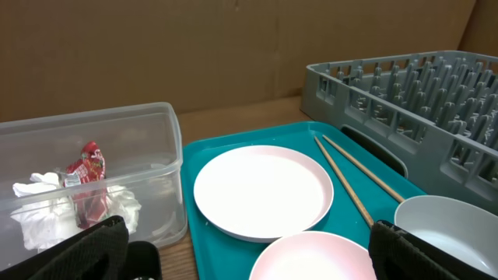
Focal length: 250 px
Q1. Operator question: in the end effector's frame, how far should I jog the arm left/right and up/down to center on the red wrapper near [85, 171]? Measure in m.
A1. 0.218 to the left, 0.112 down

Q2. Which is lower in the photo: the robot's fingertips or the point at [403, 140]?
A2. the robot's fingertips

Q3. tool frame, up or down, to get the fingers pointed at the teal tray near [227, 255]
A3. down

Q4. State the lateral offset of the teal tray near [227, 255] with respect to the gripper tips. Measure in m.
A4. 0.024 to the left

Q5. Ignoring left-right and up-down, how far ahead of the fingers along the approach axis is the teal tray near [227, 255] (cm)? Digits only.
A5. 12.2

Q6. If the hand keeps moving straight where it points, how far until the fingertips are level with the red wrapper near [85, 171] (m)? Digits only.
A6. 0.210

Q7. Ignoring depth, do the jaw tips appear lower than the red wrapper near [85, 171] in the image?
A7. yes

